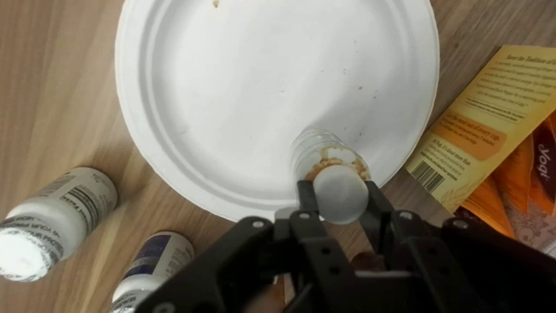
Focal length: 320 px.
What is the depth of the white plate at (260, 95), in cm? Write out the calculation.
Actual span: about 21.6 cm
Edge pixels: (123, 111), (431, 111)
Apparent span = 431 - 123 = 308 px
Depth = focal length * actual span / apparent span = 320 * 21.6 / 308 = 22.4 cm
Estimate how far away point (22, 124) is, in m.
0.246
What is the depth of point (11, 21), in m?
0.220
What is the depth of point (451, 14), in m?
0.221
